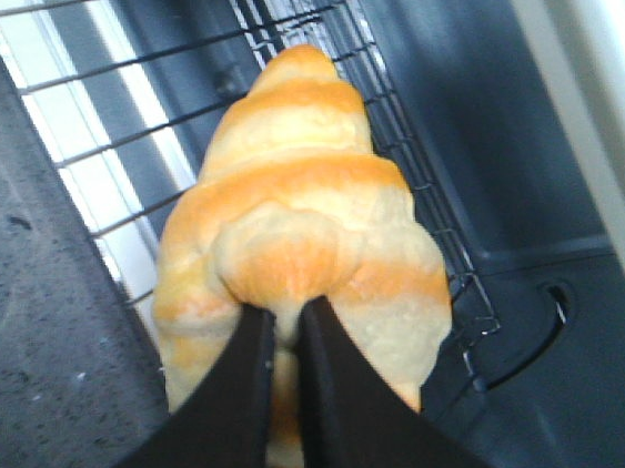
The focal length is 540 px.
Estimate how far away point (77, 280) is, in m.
0.23
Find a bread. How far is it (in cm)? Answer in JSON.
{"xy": [294, 215], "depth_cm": 11.5}
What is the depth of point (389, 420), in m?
0.07
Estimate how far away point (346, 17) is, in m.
0.32
